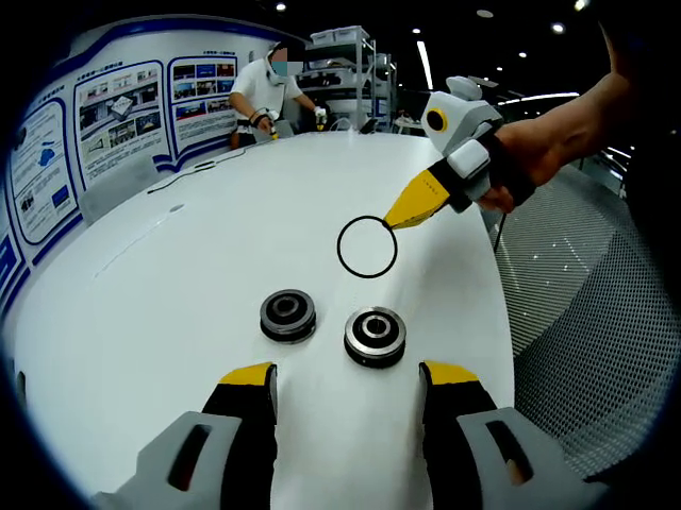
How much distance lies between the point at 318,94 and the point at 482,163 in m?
2.898

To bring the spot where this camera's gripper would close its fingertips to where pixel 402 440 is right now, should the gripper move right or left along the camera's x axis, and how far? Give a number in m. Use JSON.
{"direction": "right", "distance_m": 0.031}

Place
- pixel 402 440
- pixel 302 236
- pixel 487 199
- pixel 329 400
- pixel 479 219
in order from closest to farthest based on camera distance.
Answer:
pixel 402 440
pixel 329 400
pixel 487 199
pixel 302 236
pixel 479 219

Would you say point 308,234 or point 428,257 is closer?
point 428,257

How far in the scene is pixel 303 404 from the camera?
12.1 centimetres

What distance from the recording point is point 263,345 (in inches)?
6.16

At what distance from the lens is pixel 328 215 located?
32.9 centimetres

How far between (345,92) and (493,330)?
3007 mm

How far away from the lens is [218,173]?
62.7 centimetres

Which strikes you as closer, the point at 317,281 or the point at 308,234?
the point at 317,281

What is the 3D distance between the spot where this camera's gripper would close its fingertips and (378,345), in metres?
0.029

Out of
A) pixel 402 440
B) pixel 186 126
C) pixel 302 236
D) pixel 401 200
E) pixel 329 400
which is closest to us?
pixel 402 440

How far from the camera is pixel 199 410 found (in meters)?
0.106

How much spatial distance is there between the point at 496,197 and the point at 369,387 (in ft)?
0.652

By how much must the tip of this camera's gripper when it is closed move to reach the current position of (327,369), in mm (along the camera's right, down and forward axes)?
(-16, 16, 28)

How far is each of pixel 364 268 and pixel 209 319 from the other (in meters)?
0.161

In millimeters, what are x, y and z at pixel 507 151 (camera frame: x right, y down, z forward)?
(152, -103, 153)

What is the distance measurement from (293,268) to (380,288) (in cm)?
9.2

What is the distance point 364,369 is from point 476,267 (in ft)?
0.573

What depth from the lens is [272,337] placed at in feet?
0.505

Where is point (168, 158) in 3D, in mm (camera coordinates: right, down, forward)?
(-1708, -991, 1517)

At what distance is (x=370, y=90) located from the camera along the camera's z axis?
241.1 cm

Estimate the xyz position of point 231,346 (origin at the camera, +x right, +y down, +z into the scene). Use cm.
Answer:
(-9.0, 6.8, 15.3)

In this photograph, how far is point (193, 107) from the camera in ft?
4.920

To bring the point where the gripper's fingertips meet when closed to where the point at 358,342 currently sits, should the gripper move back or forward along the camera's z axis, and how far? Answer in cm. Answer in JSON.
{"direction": "forward", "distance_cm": 2.4}

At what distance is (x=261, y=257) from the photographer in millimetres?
246

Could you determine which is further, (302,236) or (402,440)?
(302,236)
